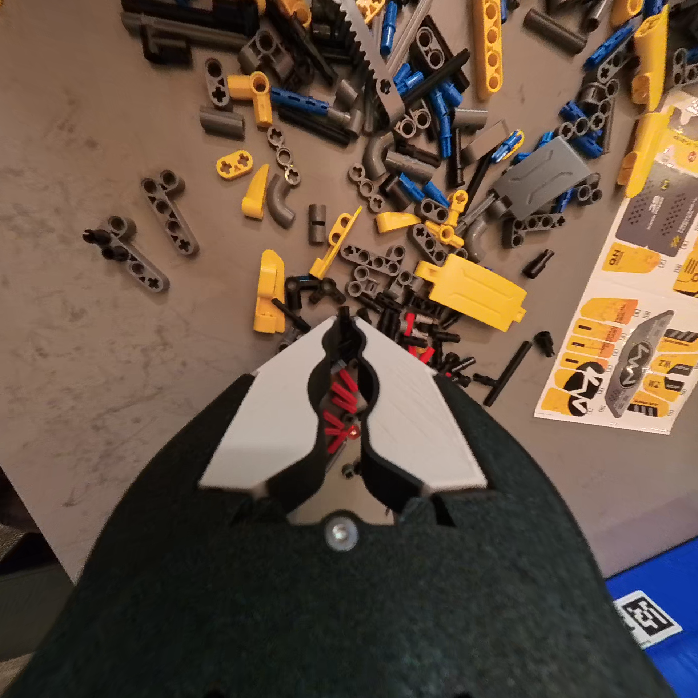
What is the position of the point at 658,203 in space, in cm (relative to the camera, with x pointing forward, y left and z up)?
(16.9, -17.9, 8.4)

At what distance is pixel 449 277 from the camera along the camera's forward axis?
14.7 centimetres

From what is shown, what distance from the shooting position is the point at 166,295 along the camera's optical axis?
13.7 centimetres

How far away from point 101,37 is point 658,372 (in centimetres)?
35.2

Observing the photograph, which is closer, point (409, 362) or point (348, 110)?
point (409, 362)

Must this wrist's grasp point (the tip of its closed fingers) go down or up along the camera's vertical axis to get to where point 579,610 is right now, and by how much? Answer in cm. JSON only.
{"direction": "down", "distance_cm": 5.6}

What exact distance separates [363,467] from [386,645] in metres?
0.040

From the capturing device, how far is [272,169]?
0.428 ft

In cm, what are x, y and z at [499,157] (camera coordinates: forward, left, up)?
(13.8, -7.1, 9.0)

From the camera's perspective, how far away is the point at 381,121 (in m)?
0.126

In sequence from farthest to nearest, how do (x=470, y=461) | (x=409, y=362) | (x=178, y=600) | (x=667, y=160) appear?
(x=667, y=160) > (x=409, y=362) > (x=470, y=461) > (x=178, y=600)

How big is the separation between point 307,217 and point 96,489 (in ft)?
0.594

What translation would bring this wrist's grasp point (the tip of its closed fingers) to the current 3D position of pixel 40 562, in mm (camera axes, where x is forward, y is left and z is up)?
(107, 274, -204)

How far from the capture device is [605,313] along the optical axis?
185 millimetres

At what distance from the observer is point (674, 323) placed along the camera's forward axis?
0.649 ft

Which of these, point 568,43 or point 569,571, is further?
point 568,43

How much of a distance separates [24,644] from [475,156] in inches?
20.63

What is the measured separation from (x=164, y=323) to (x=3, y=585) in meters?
0.320

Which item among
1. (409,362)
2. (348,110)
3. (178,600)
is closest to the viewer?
(178,600)

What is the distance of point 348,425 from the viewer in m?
0.172

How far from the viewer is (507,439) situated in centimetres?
7.5

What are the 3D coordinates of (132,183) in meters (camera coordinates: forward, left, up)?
(0.123, 0.090, 0.069)

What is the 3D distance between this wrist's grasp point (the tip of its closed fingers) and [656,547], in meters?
0.365

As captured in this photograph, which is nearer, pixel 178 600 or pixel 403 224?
pixel 178 600

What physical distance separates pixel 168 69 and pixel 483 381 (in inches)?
8.26

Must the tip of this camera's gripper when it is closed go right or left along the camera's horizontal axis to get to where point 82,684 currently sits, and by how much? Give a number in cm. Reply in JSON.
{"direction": "left", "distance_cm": 3.4}

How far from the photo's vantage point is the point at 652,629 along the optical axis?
22.9 cm
